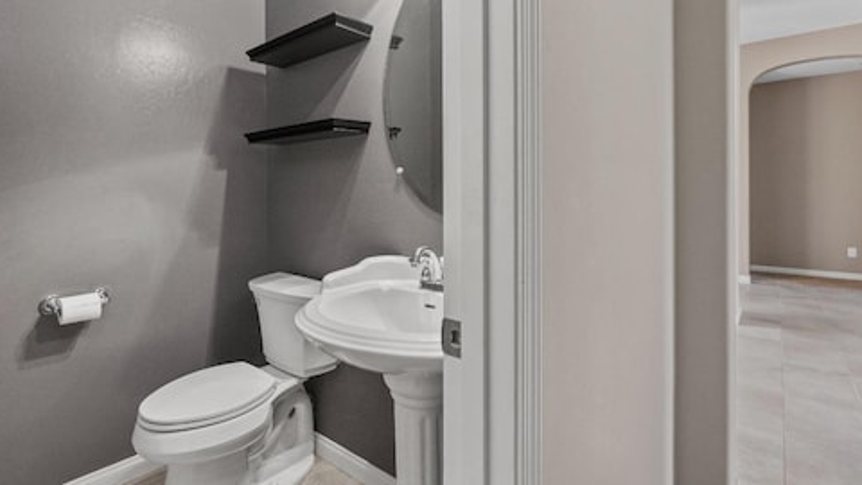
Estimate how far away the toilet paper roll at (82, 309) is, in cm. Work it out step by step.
Edges: (58, 312), (106, 302)
Actual size ≈ 17.2 cm
Apparent size = √((106 - 58)² + (312 - 302)²) = 49 px
Focal length ≈ 470 px
Depth = focal length × actual size / apparent size = 470 × 17.2 / 49 = 165.0 cm
